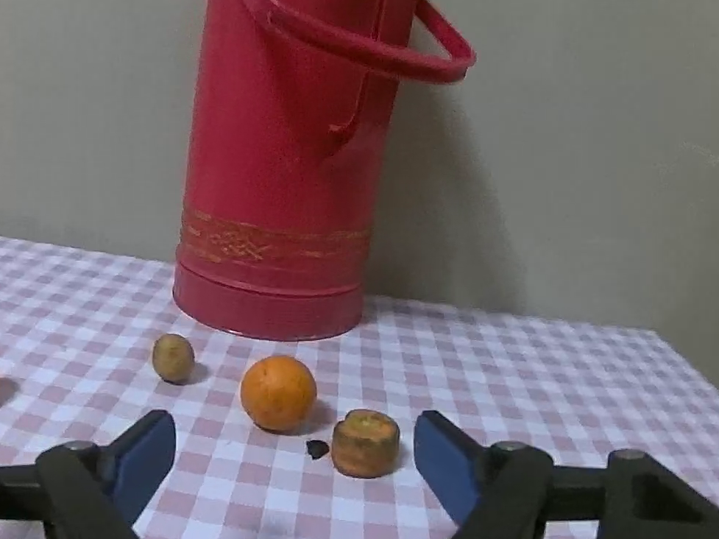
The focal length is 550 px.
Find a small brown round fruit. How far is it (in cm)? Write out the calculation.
Position in the image: (366, 443)
Endpoints: (332, 438), (399, 448)
Size in the image = √((399 - 332)² + (448 - 438)²) = 68 px
Real size ≈ 3.3 cm
Depth = focal length · real size / size in the image = 550 · 3.3 / 68 = 26.7 cm
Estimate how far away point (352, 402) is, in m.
0.320
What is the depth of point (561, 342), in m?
0.444
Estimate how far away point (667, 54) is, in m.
0.422
